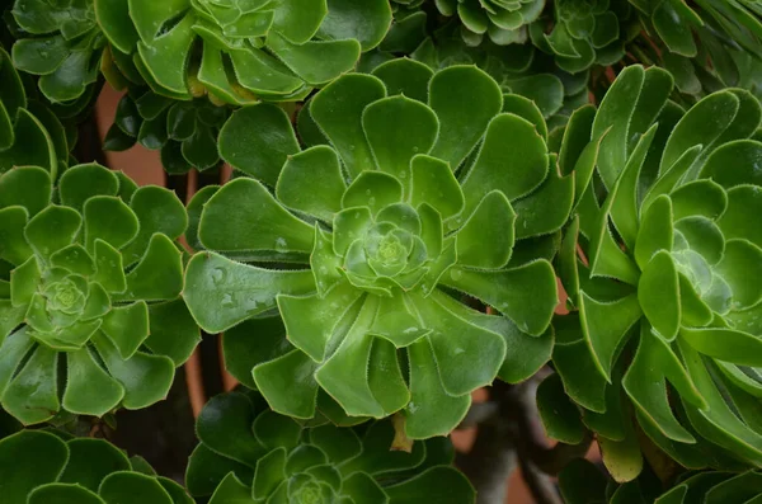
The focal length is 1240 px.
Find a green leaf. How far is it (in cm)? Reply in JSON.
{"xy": [236, 290], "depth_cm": 60.2}
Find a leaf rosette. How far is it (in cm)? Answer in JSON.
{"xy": [382, 246], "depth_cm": 62.9}
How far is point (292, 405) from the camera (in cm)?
59.7
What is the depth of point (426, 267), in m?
0.622
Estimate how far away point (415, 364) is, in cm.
61.7
